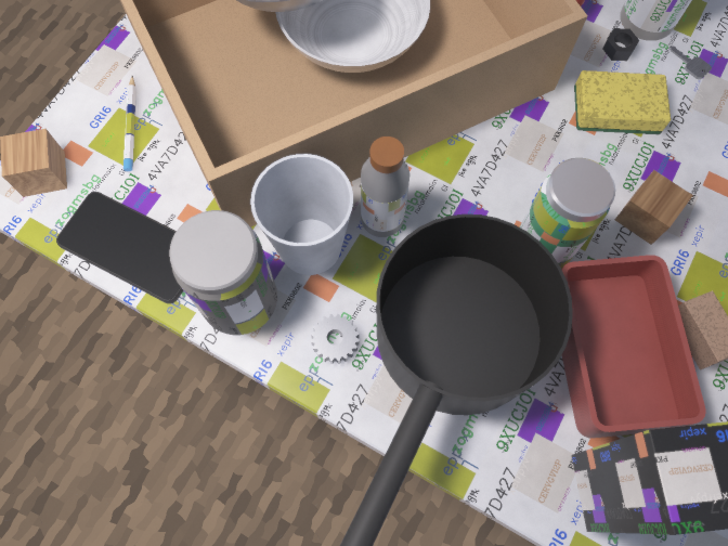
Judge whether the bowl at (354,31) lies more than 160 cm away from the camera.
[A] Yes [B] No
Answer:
B
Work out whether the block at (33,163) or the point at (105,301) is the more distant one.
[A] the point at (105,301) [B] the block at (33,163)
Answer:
A
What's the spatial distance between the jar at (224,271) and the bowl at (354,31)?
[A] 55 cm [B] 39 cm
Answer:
B
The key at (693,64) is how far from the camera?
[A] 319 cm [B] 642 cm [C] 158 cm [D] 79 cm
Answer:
D
